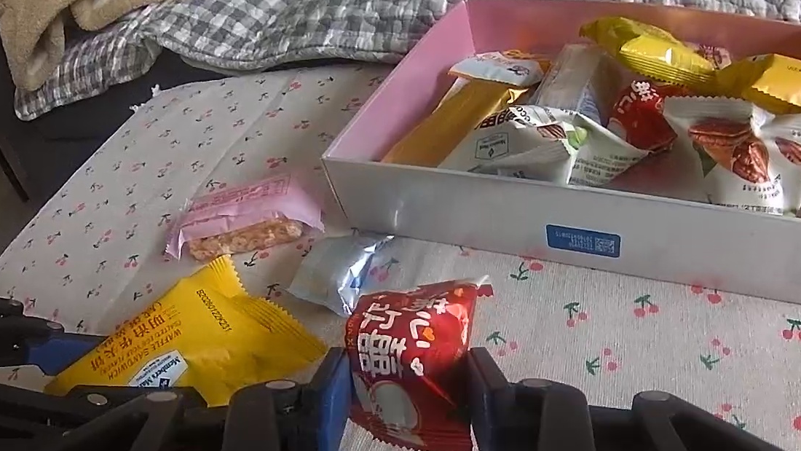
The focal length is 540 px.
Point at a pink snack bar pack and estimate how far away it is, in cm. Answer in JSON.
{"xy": [267, 212], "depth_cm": 28.5}
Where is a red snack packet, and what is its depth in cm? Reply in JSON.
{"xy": [405, 340], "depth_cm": 13.3}
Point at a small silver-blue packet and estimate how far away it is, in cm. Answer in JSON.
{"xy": [332, 275], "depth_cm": 25.1}
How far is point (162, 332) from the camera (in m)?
0.19
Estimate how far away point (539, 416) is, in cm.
9.4
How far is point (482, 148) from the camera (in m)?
0.24
